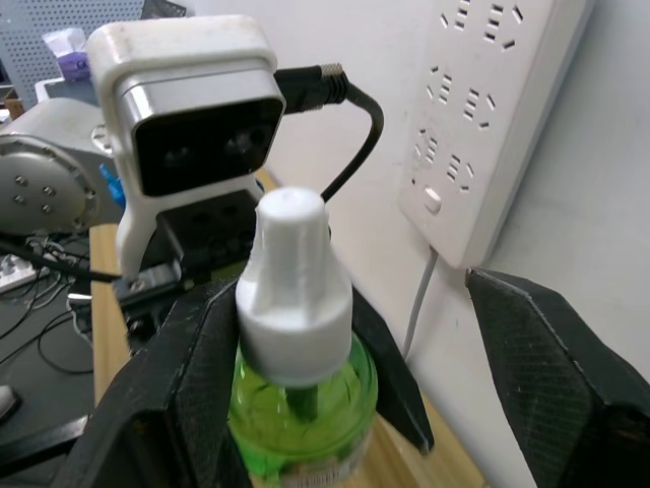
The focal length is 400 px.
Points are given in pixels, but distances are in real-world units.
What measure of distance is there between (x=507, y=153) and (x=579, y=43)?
0.060m

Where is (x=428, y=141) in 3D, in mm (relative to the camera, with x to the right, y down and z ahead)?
(66, -65, 258)

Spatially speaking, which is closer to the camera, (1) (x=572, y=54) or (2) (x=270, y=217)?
(2) (x=270, y=217)

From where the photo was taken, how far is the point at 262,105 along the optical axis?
0.116m

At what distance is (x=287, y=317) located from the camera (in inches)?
3.52

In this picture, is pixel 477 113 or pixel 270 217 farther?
pixel 477 113

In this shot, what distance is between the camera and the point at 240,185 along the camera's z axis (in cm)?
16.1

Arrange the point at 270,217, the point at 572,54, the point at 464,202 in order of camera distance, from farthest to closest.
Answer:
1. the point at 464,202
2. the point at 572,54
3. the point at 270,217

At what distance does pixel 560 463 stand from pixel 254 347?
0.198 ft

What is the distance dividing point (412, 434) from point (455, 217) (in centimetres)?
16.6

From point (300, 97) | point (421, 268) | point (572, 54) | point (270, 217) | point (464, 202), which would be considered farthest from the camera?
point (421, 268)

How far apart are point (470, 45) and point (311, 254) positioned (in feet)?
0.580

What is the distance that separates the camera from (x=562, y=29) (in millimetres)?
178

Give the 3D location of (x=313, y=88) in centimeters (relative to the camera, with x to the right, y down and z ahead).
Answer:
(-0.5, -5.7, 14.7)

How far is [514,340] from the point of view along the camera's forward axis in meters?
0.081

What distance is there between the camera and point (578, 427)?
0.063m

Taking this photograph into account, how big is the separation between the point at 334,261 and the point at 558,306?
0.159ft

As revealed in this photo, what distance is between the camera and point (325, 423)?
0.106 m

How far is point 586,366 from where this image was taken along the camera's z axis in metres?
0.063

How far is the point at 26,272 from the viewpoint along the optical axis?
136.3cm

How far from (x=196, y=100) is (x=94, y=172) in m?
0.135

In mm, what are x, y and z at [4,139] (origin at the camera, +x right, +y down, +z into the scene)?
(-160, -51, 195)
